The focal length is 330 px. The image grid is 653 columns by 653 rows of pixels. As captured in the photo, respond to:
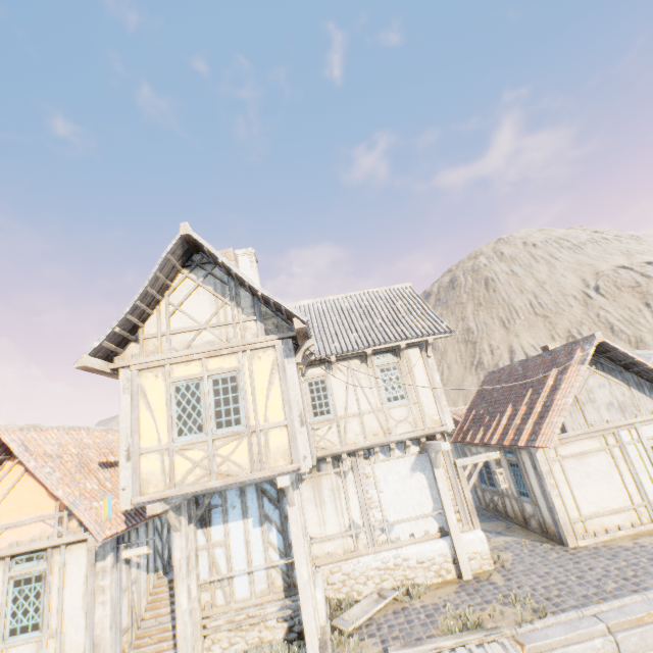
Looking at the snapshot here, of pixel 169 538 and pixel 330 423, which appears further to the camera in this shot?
pixel 169 538

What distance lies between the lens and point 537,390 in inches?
484

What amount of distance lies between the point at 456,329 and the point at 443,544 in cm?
6673

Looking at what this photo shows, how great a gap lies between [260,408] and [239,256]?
7922 mm

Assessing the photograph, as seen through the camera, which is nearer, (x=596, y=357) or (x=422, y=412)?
(x=422, y=412)

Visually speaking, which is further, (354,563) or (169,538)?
(169,538)

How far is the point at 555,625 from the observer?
21.6 ft

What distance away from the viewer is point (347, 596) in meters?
9.16

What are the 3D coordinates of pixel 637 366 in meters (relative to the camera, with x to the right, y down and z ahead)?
(10.51, 1.36, 11.05)

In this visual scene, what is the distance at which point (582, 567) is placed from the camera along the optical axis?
869cm

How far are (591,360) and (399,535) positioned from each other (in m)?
8.99

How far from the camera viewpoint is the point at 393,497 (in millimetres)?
10328

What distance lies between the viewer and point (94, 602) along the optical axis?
25.9ft

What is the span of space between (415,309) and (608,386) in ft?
23.0

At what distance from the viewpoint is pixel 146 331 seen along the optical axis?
802 centimetres

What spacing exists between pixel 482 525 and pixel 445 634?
6.94 m

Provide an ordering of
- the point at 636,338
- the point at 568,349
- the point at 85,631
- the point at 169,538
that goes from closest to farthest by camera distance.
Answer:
the point at 85,631, the point at 169,538, the point at 568,349, the point at 636,338

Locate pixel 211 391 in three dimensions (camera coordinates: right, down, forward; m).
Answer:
(-2.68, 1.51, 7.63)

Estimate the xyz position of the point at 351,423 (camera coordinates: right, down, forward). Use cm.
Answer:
(80, 311, 1044)

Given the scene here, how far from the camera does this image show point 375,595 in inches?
358

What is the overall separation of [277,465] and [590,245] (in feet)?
309

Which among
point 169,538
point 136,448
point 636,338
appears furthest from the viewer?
point 636,338

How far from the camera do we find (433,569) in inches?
376
